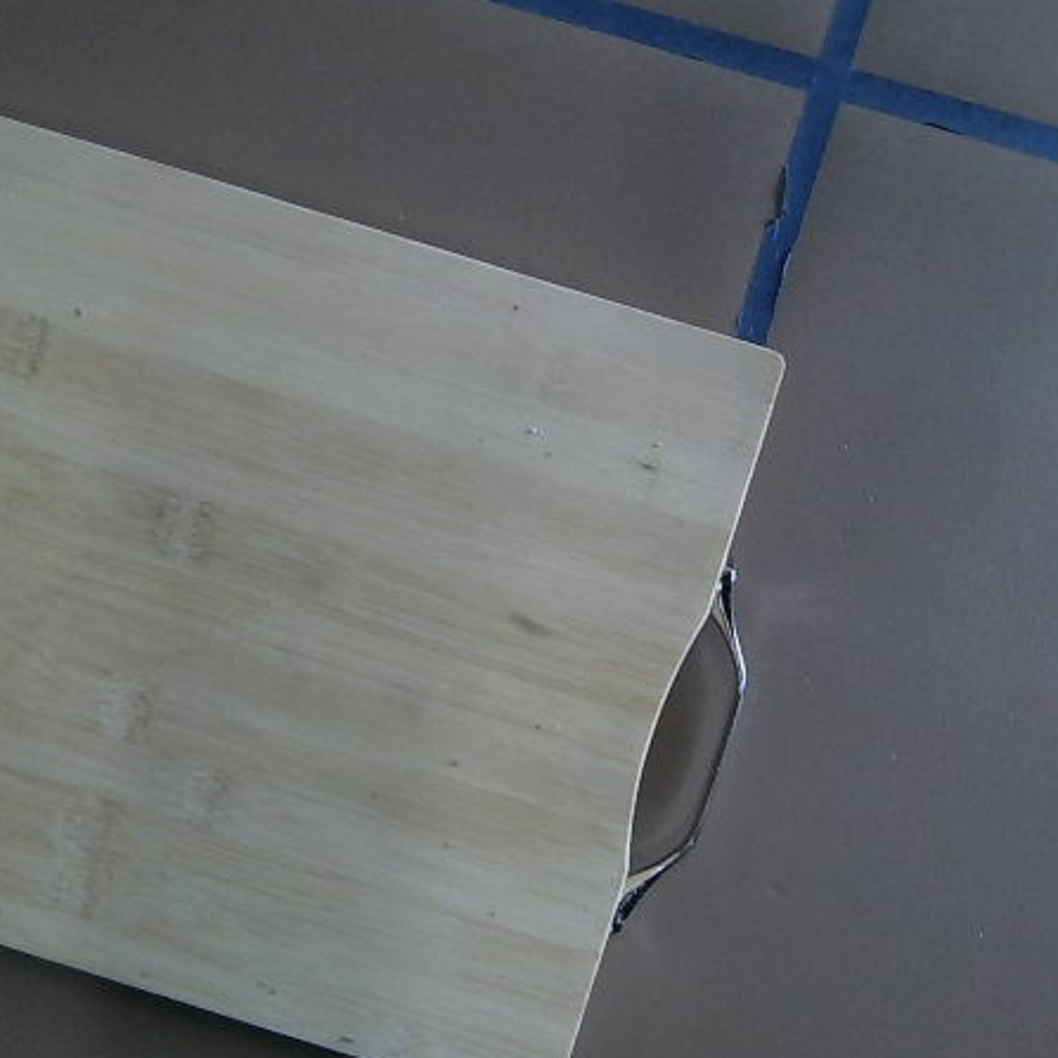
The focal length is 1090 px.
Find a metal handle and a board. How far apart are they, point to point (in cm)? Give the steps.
Metal handle: at (723, 609), depth: about 33.6 cm
Board: at (259, 545), depth: about 33.2 cm
Difference across the image: about 14.3 cm
Depth difference = 33.6 - 33.2 = 0.4 cm
Distance = sqrt(difference across the image^2 + depth difference^2) = sqrt(14.3^2 + 0.4^2) = 14.3 cm
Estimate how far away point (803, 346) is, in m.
0.337
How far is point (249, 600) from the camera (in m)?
0.332
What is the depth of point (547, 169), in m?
0.338
